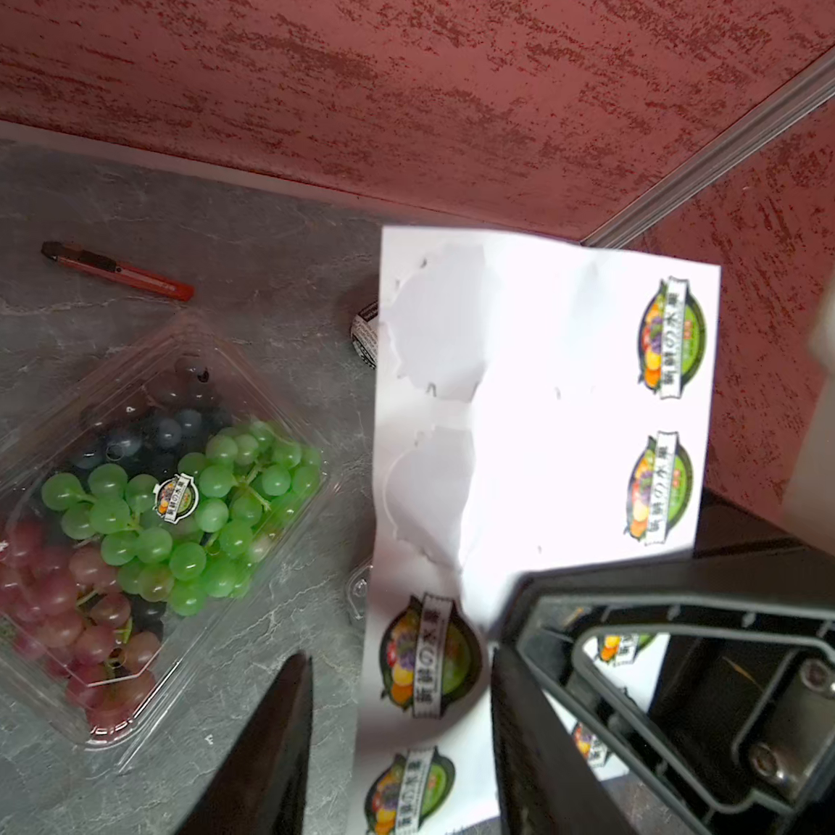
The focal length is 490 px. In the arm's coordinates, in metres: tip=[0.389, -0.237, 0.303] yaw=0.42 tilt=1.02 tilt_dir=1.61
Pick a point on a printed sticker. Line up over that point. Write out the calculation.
Printed sticker: pixel (426, 654)
Spot straight below the gripper: (403, 672)
Error right in the image ≈ 0.001 m
Error up in the image ≈ 0.003 m
Image right, in the arm's axes = (cos(yaw), sin(yaw)) = (cos(0.42), sin(0.42)) = (0.913, 0.408)
Image up, in the arm's axes = (-sin(yaw), cos(yaw)) = (-0.408, 0.913)
Move = error right × image right + error up × image up = 0.001 × (0.913, 0.408) + 0.003 × (-0.408, 0.913) = (0.000, 0.003) m
New position = tip + move = (0.389, -0.237) + (0.000, 0.003) = (0.389, -0.234) m
Length of the move = √(0.000² + 0.003²) = 0.003 m
Lined up before the move (within 0.02 m)? 0.003 < 0.02, so yes
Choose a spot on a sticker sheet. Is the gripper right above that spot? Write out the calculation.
Sticker sheet: pixel (538, 388)
Spot straight below the gripper: (403, 672)
Error right in the image ≈ 0.004 m
Error up in the image ≈ 0.042 m
Image right, in the arm's axes = (cos(yaw), sin(yaw)) = (cos(0.42), sin(0.42)) = (0.913, 0.408)
Image up, in the arm's axes = (-sin(yaw), cos(yaw)) = (-0.408, 0.913)
Move = error right × image right + error up × image up = 0.004 × (0.913, 0.408) + 0.042 × (-0.408, 0.913) = (-0.013, 0.040) m
New position = tip + move = (0.389, -0.237) + (-0.013, 0.040) = (0.376, -0.197) m
Length of the move = √((-0.013)² + 0.040²) = 0.042 m
Lined up (within 0.02 m)? 0.042 ≥ 0.02, so no
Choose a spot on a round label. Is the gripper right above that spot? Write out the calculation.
Round label: pixel (175, 496)
Spot straight below the gripper: (403, 672)
Error right in the image ≈ -0.026 m
Error up in the image ≈ 0.072 m
Image right, in the arm's axes = (cos(yaw), sin(yaw)) = (cos(0.42), sin(0.42)) = (0.913, 0.408)
Image up, in the arm's axes = (-sin(yaw), cos(yaw)) = (-0.408, 0.913)
Move = error right × image right + error up × image up = -0.026 × (0.913, 0.408) + 0.072 × (-0.408, 0.913) = (-0.053, 0.055) m
New position = tip + move = (0.389, -0.237) + (-0.053, 0.055) = (0.336, -0.182) m
Length of the move = √((-0.053)² + 0.055²) = 0.076 m
Lined up (within 0.02 m)? 0.076 ≥ 0.02, so no
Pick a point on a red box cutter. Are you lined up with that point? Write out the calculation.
Red box cutter: pixel (117, 270)
Spot straight below the gripper: (403, 672)
Error right in the image ≈ -0.087 m
Error up in the image ≈ 0.246 m
Image right, in the arm's axes = (cos(yaw), sin(yaw)) = (cos(0.42), sin(0.42)) = (0.913, 0.408)
Image up, in the arm's axes = (-sin(yaw), cos(yaw)) = (-0.408, 0.913)
Move = error right × image right + error up × image up = -0.087 × (0.913, 0.408) + 0.246 × (-0.408, 0.913) = (-0.180, 0.189) m
New position = tip + move = (0.389, -0.237) + (-0.180, 0.189) = (0.209, -0.048) m
Length of the move = √((-0.180)² + 0.189²) = 0.261 m
Lined up (within 0.02 m)? 0.261 ≥ 0.02, so no
